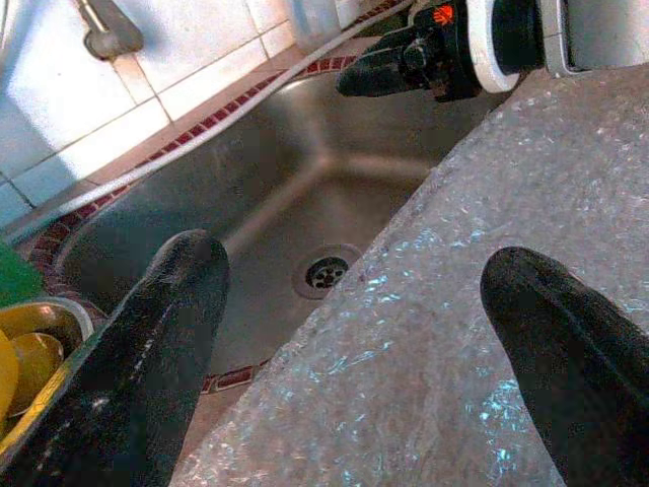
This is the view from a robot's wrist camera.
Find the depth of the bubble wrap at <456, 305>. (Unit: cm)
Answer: 16.3 cm
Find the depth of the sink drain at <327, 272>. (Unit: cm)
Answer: 47.7 cm
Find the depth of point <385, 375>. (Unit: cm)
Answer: 15.0 cm
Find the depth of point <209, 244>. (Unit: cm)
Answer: 9.4 cm
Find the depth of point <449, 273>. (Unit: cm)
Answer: 17.6 cm
